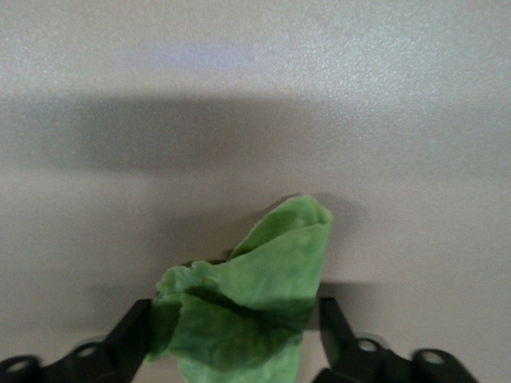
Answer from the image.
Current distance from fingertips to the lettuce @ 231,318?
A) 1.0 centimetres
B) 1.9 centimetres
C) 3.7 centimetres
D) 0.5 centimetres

C) 3.7 centimetres

